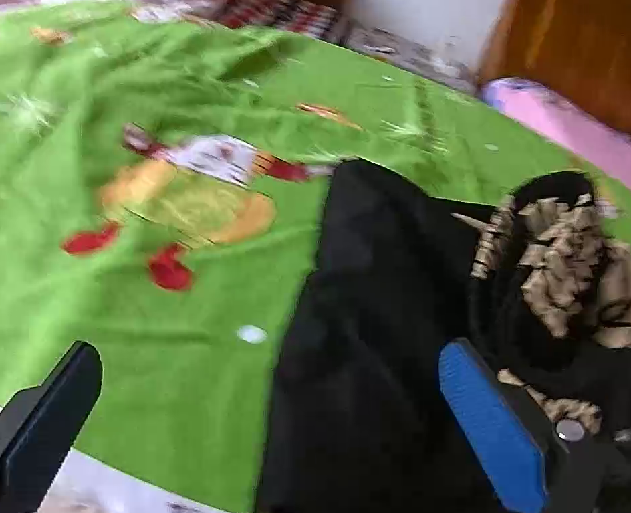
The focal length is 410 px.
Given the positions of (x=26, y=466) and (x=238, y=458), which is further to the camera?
(x=238, y=458)

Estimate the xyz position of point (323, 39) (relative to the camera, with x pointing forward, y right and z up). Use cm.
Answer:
(109.2, 3.5, 63.1)

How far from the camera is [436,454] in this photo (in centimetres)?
15.4

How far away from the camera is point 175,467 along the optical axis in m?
0.134

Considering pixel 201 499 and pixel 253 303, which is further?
pixel 253 303

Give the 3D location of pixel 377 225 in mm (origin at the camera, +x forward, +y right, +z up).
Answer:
(212, 32, 16)

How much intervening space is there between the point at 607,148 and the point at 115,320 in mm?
1465

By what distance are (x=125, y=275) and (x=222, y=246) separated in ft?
0.180

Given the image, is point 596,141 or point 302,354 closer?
point 302,354

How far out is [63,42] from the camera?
0.292m

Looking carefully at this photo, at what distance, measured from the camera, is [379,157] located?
32.2 cm

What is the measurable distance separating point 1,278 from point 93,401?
125mm

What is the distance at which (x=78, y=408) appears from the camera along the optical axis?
8.6 cm

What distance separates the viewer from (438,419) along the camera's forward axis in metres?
0.164

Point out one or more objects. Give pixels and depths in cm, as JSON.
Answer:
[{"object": "green bedspread", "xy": [72, 218], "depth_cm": 19.6}, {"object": "pants", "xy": [380, 345], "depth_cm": 17.2}]

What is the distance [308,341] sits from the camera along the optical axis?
0.585ft

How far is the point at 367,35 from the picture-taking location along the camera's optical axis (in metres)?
1.343

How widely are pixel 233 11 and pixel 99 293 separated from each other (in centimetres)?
112.9
